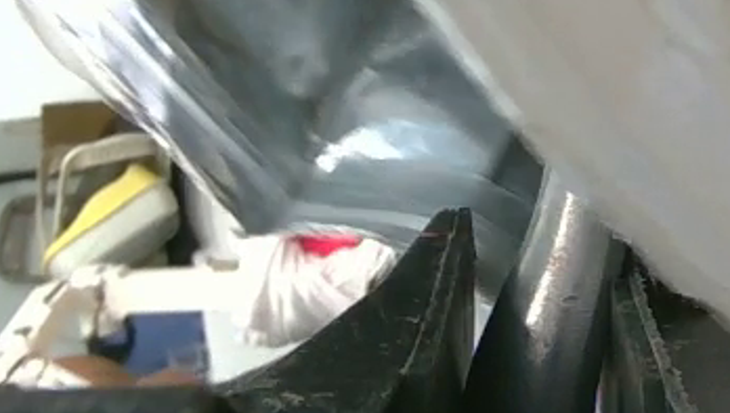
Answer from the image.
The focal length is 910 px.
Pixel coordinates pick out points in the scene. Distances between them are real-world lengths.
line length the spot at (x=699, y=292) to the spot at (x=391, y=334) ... 37 millimetres
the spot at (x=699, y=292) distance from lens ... 103 millimetres
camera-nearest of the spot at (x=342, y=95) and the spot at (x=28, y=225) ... the spot at (x=342, y=95)
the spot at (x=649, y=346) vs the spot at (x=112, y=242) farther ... the spot at (x=112, y=242)
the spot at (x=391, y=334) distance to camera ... 95 millimetres
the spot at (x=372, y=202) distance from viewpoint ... 187 millimetres
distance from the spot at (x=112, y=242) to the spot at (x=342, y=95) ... 2225 millimetres
